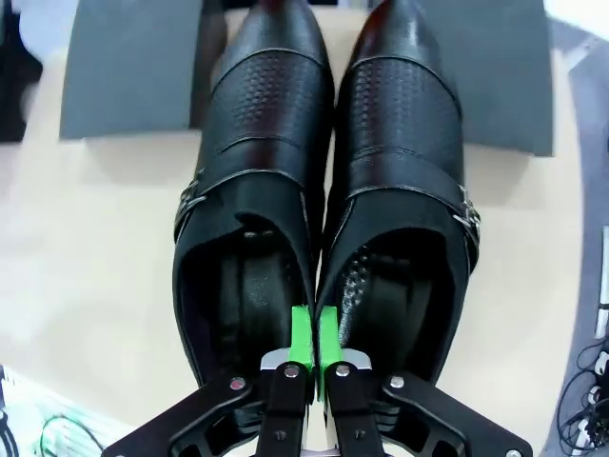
**Question:** The surface at (331, 334) or the surface at (26, 370), which one's closer?
**Answer:** surface at (331, 334)

**Question:** In this photo, does the surface at (564, 262) lie less than 80 cm from the point the shot was taken from? Return a boolean.
**Answer:** true

**Question:** The surface at (38, 316) is how far from the camera? In cm, please. Leave out the unit.
**Answer:** 42.3

**Question:** Estimate the distance from the camera to the surface at (469, 184). In cm, please. Leave out the unit.
**Answer:** 35.7

**Question:** between the surface at (120, 415) and the surface at (520, 72) which is further from camera
**Answer:** surface at (120, 415)

**Question:** Give the 3D distance separating the surface at (469, 184) and the surface at (564, 262). In cm, please. Leave out the unit.
**Answer:** 16.0

**Question:** How far is it from the surface at (38, 316) over to the surface at (26, 370)? In cm, please. Leave out the unit.
**Answer:** 12.1

